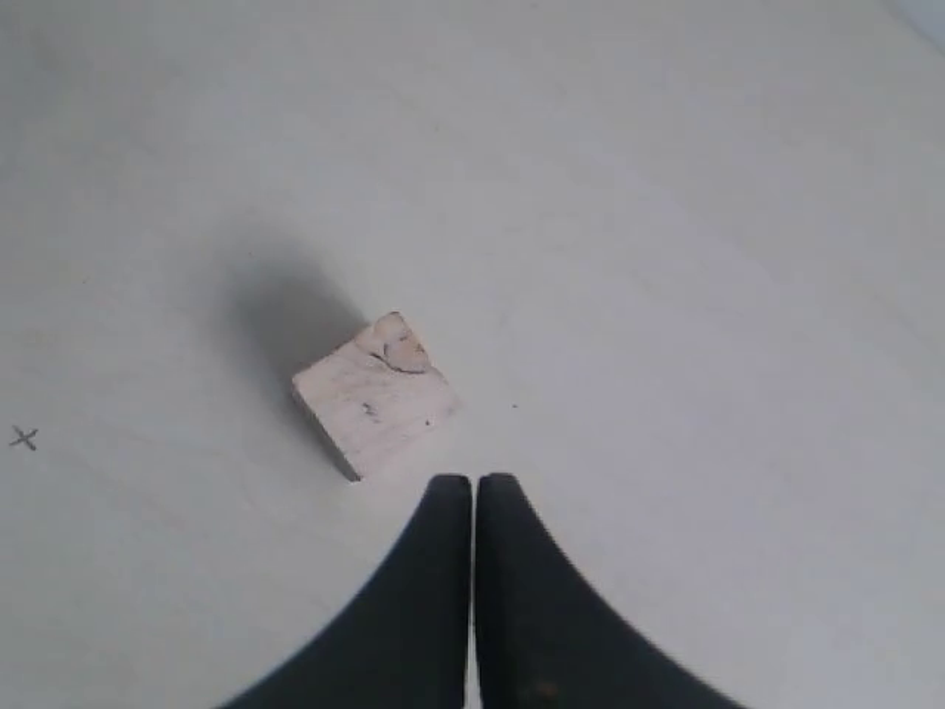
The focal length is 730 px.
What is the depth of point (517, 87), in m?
0.304
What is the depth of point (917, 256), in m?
0.342
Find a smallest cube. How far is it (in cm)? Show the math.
Position in the image: (372, 393)
Endpoints: (324, 432), (430, 361)
Size in pixels = sqrt((430 - 324)**2 + (432 - 361)**2) = 128 px
Physical size ~ 3.9 cm
Depth = focal length * physical size / size in pixels = 730 * 3.9 / 128 = 22.2 cm
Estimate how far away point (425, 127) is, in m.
0.288
